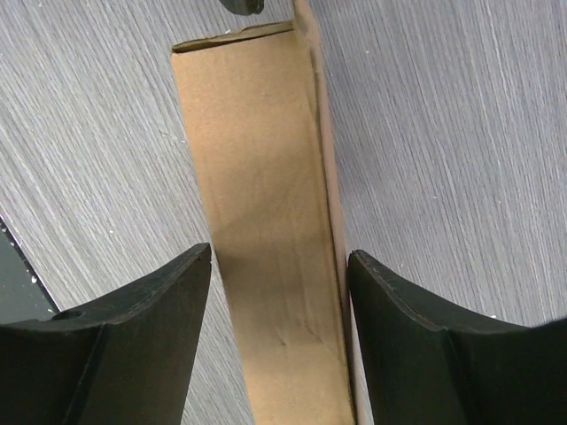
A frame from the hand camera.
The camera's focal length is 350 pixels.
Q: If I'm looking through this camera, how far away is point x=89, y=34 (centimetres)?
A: About 19 centimetres.
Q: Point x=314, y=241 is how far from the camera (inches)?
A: About 5 inches.
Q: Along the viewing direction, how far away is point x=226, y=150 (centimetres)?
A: About 13 centimetres.
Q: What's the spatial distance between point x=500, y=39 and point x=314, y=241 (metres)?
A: About 0.19 metres.
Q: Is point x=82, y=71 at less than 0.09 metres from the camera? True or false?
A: False.
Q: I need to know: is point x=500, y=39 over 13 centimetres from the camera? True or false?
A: True.
